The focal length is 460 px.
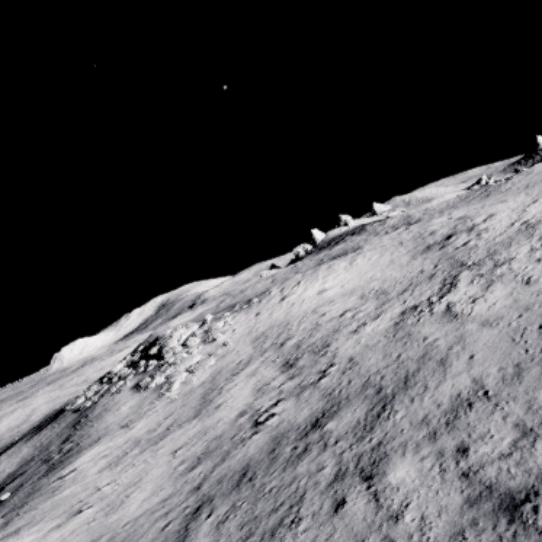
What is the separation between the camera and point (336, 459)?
14.0 meters

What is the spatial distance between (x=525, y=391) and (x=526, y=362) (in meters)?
1.67

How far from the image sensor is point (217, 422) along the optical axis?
20457 mm

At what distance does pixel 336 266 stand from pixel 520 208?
41.4 ft

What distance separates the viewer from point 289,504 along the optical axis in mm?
12741

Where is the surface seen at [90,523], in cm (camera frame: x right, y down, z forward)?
(-680, 960, 1614)

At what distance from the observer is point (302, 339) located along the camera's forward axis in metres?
25.8

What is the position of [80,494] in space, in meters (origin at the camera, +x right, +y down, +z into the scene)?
(-8.35, 9.88, 18.79)

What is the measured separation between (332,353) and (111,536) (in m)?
12.4

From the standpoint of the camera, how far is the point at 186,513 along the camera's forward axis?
46.9 feet

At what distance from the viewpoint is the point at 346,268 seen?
35629mm

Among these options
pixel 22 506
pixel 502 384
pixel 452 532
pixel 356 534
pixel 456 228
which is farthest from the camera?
pixel 456 228

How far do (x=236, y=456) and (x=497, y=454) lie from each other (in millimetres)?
8710

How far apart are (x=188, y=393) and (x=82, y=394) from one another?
17.5 metres

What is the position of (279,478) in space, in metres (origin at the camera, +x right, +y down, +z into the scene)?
(0.21, 6.53, 14.16)

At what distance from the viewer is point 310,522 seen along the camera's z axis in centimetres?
1176

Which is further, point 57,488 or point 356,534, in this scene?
point 57,488

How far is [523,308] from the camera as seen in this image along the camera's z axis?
18.8 m

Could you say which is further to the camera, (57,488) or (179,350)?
(179,350)

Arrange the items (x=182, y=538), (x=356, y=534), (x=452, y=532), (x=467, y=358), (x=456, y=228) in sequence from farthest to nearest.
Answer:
(x=456, y=228) → (x=467, y=358) → (x=182, y=538) → (x=356, y=534) → (x=452, y=532)

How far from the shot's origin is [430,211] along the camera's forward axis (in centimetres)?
5627

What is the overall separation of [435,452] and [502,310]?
28.9 ft
